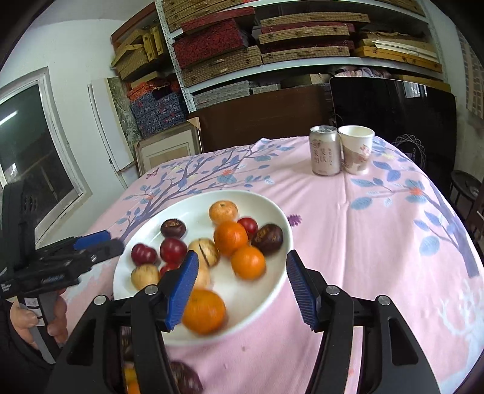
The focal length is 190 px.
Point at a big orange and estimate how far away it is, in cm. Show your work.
Pixel: (230, 237)
Opposite edges: (216, 246), (243, 227)
Size in the image = √((243 − 216)² + (246 − 227)²) = 33 px
Physical size ≈ 4.0 cm
Distance from the camera = focal length × physical size / size in the image = 190 × 4.0 / 33 = 23.0 cm
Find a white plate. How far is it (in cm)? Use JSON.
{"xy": [246, 300], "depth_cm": 17.9}
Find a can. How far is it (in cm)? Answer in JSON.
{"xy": [325, 147], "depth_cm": 30.8}
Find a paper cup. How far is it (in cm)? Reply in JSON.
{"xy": [357, 138], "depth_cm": 26.8}
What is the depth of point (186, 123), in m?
1.136
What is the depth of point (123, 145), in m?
1.280
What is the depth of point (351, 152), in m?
0.293
